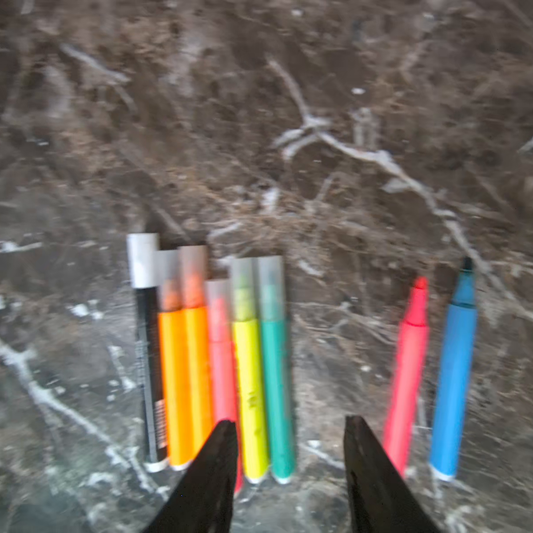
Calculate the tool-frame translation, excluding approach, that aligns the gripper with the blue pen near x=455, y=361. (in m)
right by 0.092, then down by 0.033
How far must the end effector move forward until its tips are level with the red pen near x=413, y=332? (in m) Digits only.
0.073
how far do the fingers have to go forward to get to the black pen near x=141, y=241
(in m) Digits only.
0.105
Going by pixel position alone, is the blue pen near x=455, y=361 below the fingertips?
no
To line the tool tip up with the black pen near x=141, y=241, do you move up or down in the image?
up
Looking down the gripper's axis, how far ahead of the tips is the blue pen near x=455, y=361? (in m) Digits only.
0.066
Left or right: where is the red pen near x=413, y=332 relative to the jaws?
right
